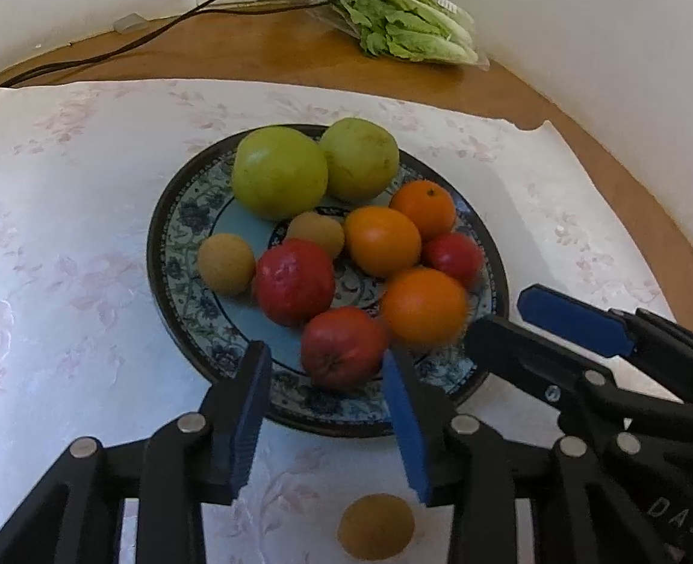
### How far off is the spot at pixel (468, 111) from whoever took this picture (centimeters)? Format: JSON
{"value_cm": 35}

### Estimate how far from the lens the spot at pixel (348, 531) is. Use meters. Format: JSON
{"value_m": 0.10}

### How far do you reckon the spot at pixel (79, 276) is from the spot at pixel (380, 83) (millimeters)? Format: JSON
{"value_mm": 312}

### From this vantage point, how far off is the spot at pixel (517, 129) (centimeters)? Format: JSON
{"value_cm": 35}

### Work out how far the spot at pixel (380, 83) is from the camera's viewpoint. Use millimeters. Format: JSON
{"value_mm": 323}

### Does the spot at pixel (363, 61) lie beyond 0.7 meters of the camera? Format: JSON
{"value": false}

